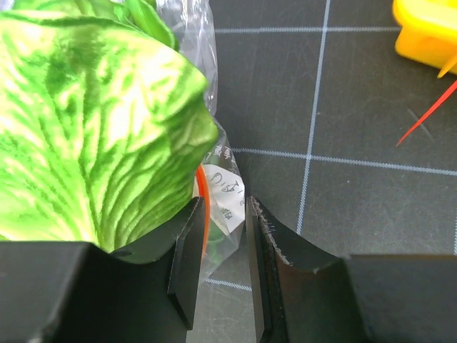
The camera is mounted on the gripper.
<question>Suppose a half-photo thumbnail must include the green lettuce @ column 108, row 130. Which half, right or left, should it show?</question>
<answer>left</answer>
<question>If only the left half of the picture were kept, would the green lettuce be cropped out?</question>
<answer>no</answer>
